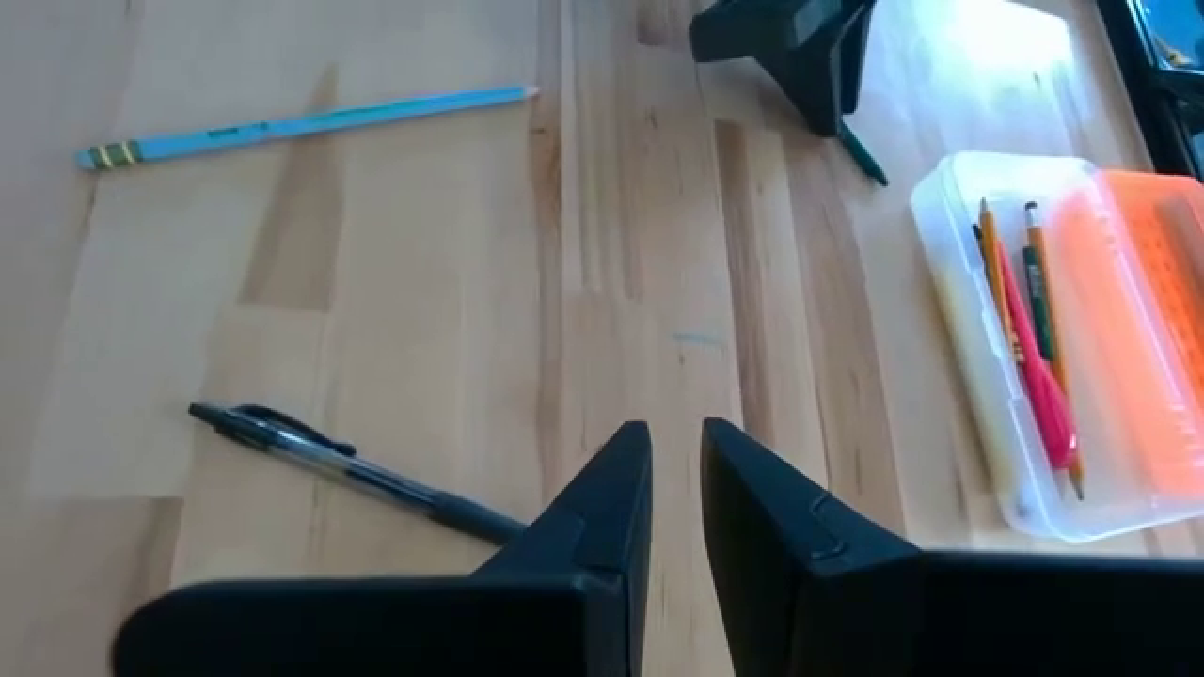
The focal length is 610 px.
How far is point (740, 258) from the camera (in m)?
0.311
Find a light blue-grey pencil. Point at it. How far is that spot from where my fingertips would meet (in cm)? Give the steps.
Where the fingertips would meet: pixel (668, 444), depth ~ 10.9 cm
Light blue-grey pencil: pixel (153, 149), depth ~ 22.8 cm
Ahead = object depth - fingertip depth = 22.8 - 10.9 = 11.9 cm
Right of the fingertips ~ -18.2 cm
Down from the fingertips ~ -9.0 cm
Total distance = sqrt(ahead**2 + right**2 + down**2) = sqrt(11.9**2 + (-18.2)**2 + (-9.0)**2) = 23.5 cm
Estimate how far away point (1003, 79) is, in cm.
44.4
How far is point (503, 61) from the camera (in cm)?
29.7
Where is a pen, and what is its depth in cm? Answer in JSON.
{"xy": [249, 424], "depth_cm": 20.9}
